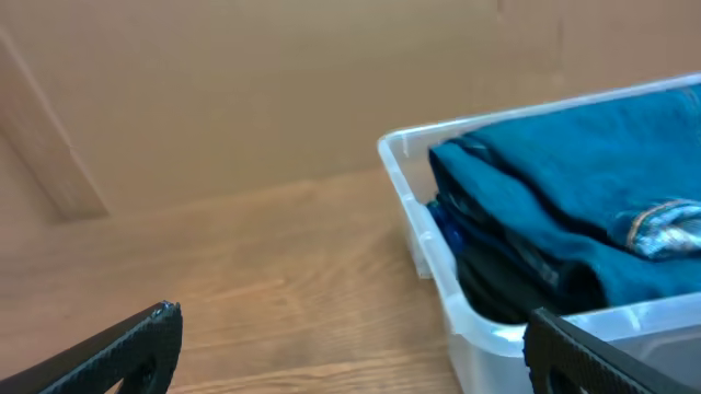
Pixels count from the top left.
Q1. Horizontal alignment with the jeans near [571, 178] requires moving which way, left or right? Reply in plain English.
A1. For alignment with the jeans near [571, 178], the direction of travel is right.

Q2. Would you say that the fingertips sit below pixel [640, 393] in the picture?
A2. No.

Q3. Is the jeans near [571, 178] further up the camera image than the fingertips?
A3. Yes.

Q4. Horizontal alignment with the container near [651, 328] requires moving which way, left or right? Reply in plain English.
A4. For alignment with the container near [651, 328], the direction of travel is right.

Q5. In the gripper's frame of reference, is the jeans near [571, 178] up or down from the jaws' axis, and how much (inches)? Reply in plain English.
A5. The up/down move of the end effector in its own frame that lines it up with the jeans near [571, 178] is 0.9in down.

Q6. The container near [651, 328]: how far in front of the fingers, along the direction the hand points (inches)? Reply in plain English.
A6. Along where the gripper points, the separation between its tips and the container near [651, 328] is 1.8in.

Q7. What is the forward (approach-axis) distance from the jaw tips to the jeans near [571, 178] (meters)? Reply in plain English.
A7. Measured along the approach axis, the fingertips are short of the jeans near [571, 178] by 0.153m.

